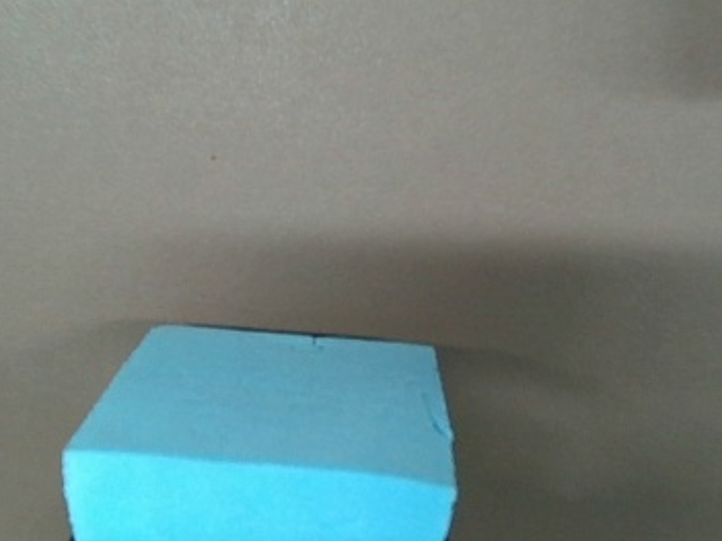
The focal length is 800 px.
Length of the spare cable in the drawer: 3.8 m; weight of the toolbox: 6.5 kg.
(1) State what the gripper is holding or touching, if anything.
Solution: No gripper fingers can be made out in view, so nothing can be seen being held or touched by them.
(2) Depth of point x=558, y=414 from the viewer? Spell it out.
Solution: nineteen centimetres
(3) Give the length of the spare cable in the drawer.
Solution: 3.8 m
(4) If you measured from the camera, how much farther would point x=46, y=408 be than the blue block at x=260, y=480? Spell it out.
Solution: seven centimetres
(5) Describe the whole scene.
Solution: A light blue, box-shaped object with slightly rough edges and a few small marks sits at the bottom of the view, partly cut off by the frame. Behind it is a plain grey-brown surface with soft, blurry shadows and a tiny dark speck.
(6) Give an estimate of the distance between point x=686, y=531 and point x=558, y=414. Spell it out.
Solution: four centimetres
